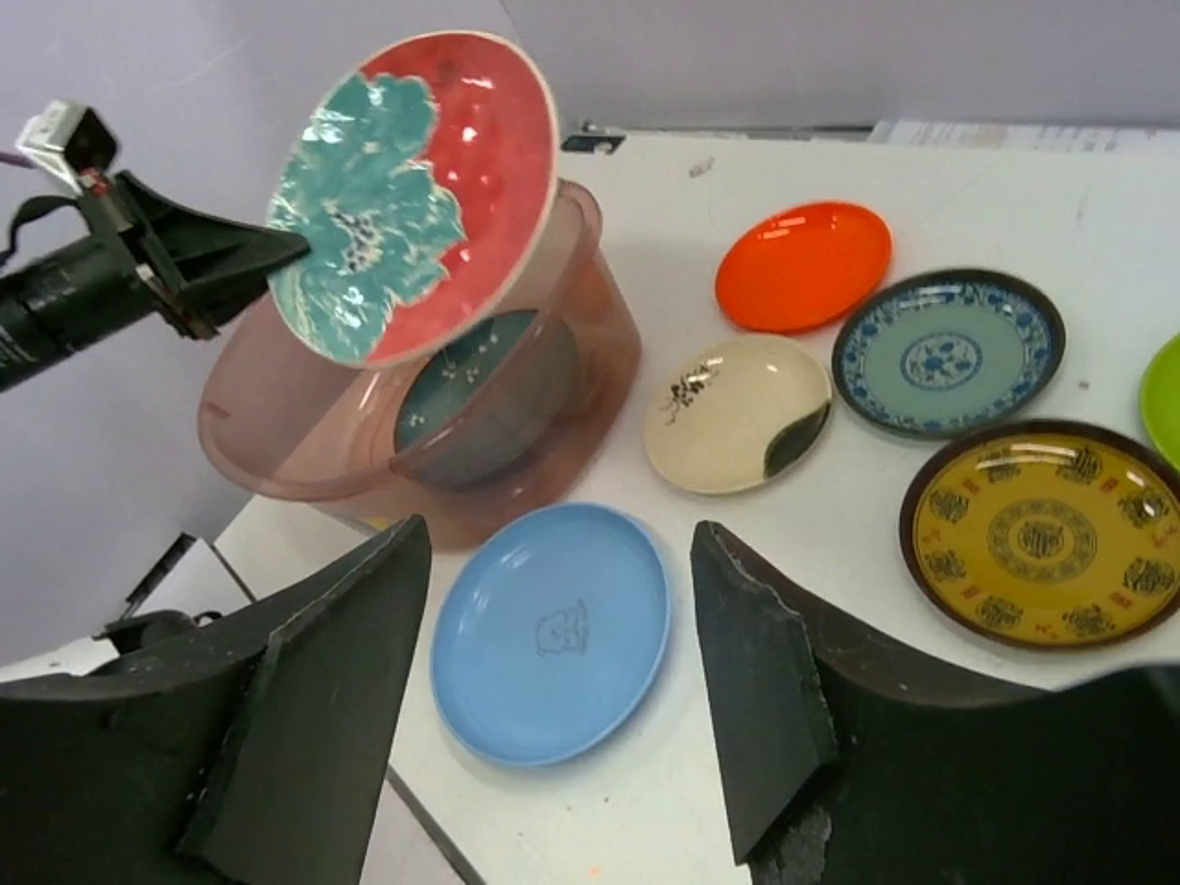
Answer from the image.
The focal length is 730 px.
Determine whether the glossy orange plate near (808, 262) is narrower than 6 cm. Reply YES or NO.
NO

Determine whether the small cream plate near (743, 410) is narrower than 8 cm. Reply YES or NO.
NO

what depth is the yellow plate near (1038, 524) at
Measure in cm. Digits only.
42.7

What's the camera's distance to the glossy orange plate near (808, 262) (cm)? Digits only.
62.8

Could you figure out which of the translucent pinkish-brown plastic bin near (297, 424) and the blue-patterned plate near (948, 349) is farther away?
translucent pinkish-brown plastic bin

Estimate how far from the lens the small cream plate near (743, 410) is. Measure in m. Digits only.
0.579

